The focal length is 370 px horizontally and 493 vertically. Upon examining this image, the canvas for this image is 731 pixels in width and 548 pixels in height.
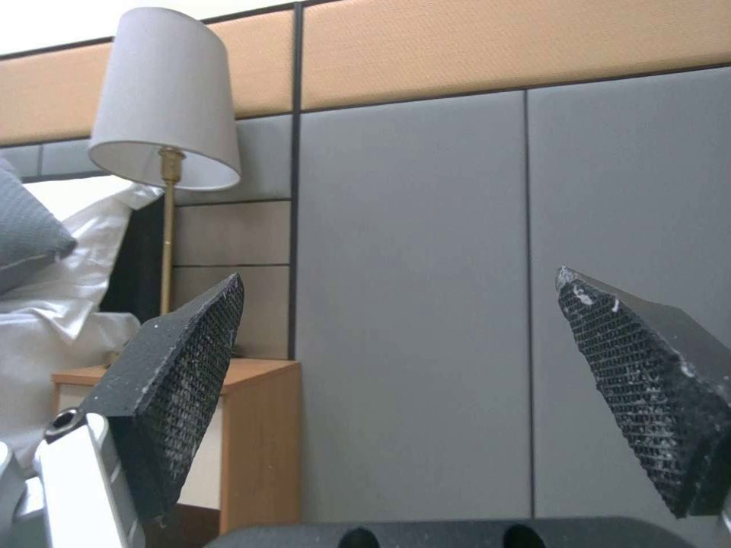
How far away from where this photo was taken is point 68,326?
67.5 centimetres

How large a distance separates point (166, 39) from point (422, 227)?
0.60 m

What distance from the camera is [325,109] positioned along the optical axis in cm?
90.1

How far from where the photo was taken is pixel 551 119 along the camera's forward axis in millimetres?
766

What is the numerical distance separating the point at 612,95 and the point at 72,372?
42.99 inches

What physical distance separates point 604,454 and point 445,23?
76.0 cm

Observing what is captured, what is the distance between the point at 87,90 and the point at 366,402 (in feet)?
3.56

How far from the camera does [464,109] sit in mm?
815

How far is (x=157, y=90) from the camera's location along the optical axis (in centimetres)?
71.6

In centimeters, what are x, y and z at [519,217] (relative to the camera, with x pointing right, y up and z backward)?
(32.4, 9.3, -77.8)

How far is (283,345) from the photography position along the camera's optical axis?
2.913 feet

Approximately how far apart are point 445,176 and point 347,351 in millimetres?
370

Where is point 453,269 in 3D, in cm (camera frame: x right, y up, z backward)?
(19.1, 1.1, -80.8)

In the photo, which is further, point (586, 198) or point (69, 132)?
point (69, 132)

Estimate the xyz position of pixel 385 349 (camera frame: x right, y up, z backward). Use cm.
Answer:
(4.5, -12.5, -83.8)

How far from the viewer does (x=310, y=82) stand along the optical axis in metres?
0.91

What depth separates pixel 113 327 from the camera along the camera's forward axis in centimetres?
77.1

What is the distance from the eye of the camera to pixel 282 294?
89.3cm
